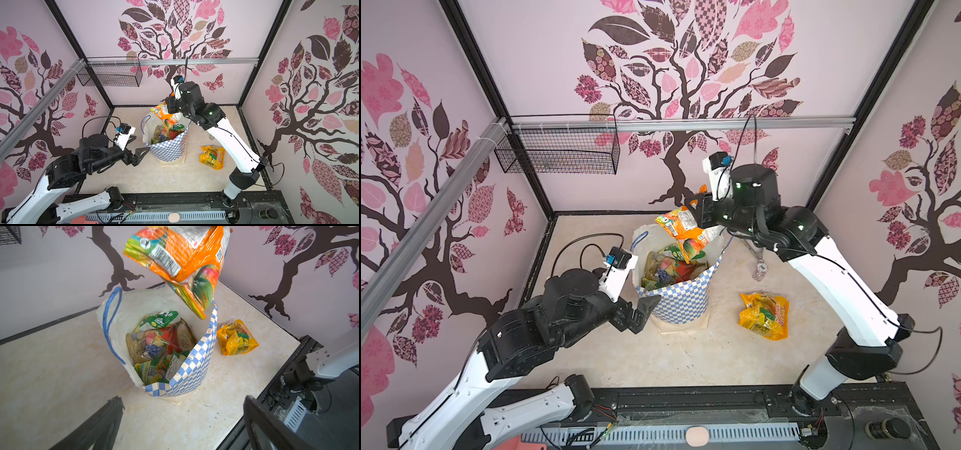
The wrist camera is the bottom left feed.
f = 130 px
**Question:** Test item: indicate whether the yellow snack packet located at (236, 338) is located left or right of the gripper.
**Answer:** The answer is right.

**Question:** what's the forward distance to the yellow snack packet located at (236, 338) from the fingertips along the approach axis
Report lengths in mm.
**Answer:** 357 mm forward.

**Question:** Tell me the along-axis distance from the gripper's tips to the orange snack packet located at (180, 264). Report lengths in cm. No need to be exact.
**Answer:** 10 cm from the fingertips.

